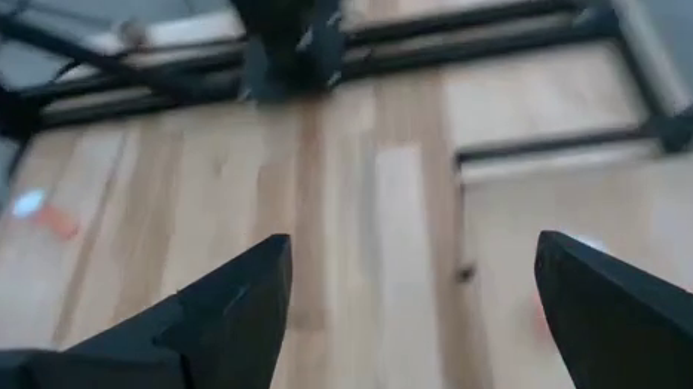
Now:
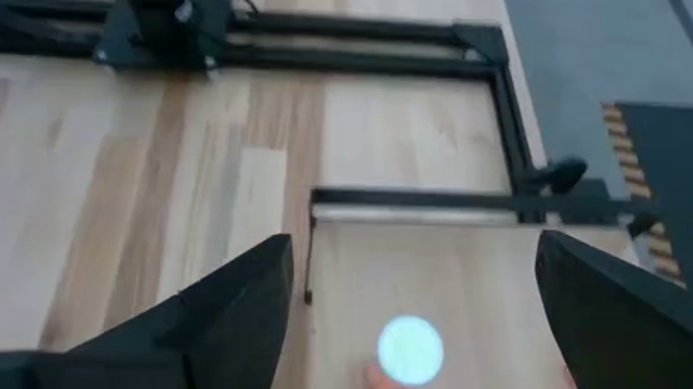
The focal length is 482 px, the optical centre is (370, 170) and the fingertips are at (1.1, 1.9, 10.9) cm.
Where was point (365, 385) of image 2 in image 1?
[537, 321]
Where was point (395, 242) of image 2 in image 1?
[543, 195]
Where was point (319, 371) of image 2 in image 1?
[492, 316]
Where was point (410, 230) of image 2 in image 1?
[558, 182]
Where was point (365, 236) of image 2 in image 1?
[515, 195]
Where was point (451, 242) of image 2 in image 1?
[602, 186]
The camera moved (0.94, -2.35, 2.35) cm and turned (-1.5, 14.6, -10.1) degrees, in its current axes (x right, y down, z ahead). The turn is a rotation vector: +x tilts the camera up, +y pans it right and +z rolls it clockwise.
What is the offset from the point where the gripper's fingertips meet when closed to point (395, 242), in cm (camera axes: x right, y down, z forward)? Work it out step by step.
Same point in image 1: (543, 195)
Lens distortion: small
With the camera's turn undone = (543, 195) rotated by (1.5, -14.6, 10.1) degrees = (408, 199)
Shift in y = 199 - 242 = -43 px
Pixels from centre = 199 - 170 = 29 px
Depth = (focal length * move down - pixels from centre * move ahead) / shift = (482 * (-2.35) - 29 * 2.35) / (-43) = (-1132.7 - 68.15) / (-43) = -1200.85 / (-43) = 27.9 cm
Right of the camera = (x - centre x) * depth / focal length = (395 - 370) * 27.9 / 482 = 1.4 cm
Down from the camera = (y - centre y) * depth / focal length = (242 - 170) * 27.9 / 482 = 4.2 cm
Offset = (right, down, depth) - fingertips = (1.4, 4.2, 27.9) - (1.1, 1.9, 10.9) = (0.3, 2.3, 17.0) cm
If I closed now, would that point be between the fingertips? no
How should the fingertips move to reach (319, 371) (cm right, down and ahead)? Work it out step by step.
Same point in image 1: (492, 316)
Lens distortion: small
With the camera's turn undone = (492, 316) rotated by (1.5, -14.6, 10.1) degrees = (342, 307)
Shift in y = 307 - 371 = -64 px
Pixels from centre = 307 - 170 = 137 px
Depth = (focal length * move down - pixels from centre * move ahead) / shift = (482 * (-2.35) - 137 * 2.35) / (-64) = (-1132.7 - 321.95) / (-64) = -1454.65 / (-64) = 22.7 cm
Right of the camera = (x - centre x) * depth / focal length = (319 - 370) * 22.7 / 482 = -2.4 cm
Down from the camera = (y - centre y) * depth / focal length = (371 - 170) * 22.7 / 482 = 9.5 cm
Offset = (right, down, depth) - fingertips = (-2.4, 9.5, 22.7) - (1.1, 1.9, 10.9) = (-3.5, 7.6, 11.8) cm
If I closed now, would that point be between the fingertips? no
